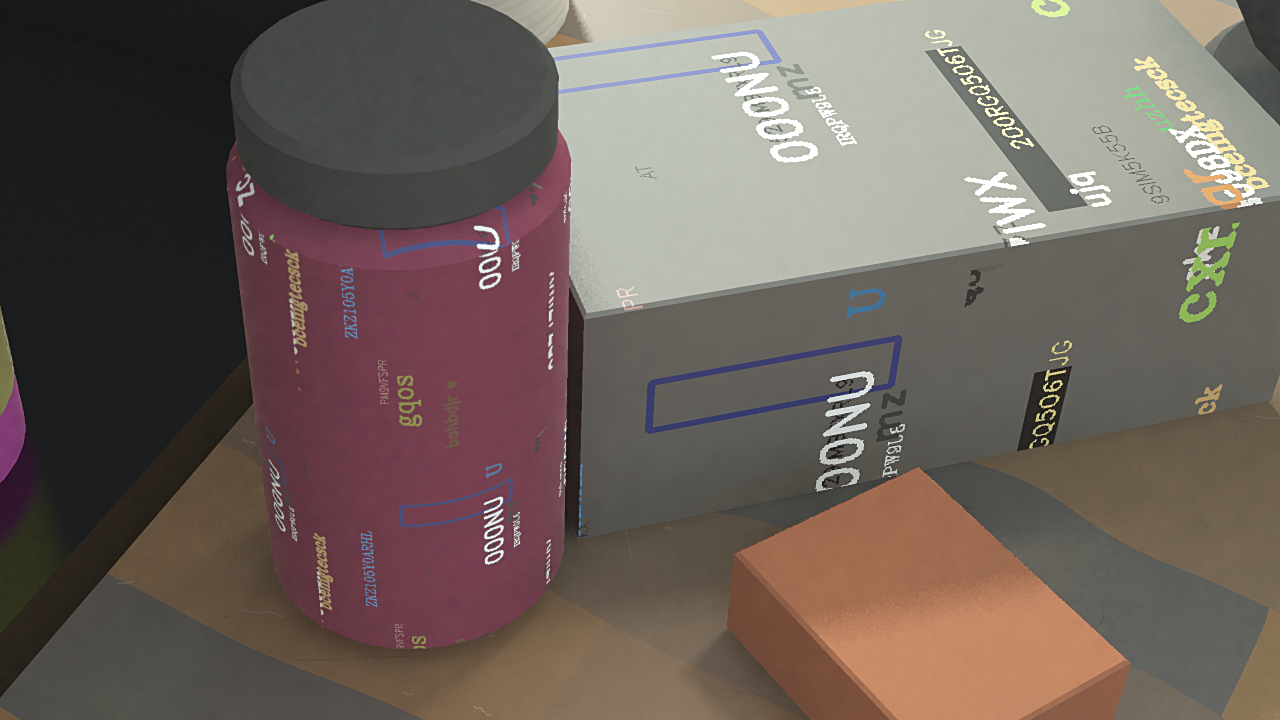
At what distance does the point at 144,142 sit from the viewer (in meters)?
0.509

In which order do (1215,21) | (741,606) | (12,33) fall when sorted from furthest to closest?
(1215,21) → (12,33) → (741,606)

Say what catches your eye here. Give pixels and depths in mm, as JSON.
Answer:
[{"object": "jar", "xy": [405, 312], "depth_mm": 339}]

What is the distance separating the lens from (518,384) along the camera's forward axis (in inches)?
14.25

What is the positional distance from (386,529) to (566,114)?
4.45 inches

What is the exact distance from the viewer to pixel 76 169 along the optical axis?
0.499 metres

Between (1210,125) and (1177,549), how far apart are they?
9.6 cm

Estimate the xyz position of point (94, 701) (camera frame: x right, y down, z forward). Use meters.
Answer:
(-0.108, 0.067, 0.390)

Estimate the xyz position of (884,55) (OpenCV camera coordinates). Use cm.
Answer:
(5.7, -7.1, 46.3)

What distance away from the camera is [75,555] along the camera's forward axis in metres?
0.402

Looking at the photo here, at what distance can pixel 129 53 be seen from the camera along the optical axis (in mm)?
538

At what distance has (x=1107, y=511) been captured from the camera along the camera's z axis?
0.441m

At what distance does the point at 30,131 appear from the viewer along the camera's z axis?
51.0 cm

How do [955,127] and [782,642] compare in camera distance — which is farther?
[955,127]

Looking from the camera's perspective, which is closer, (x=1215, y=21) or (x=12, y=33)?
(x=12, y=33)

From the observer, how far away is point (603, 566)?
42.3 cm

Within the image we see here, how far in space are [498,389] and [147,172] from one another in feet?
0.588

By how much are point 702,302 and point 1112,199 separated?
0.096 m
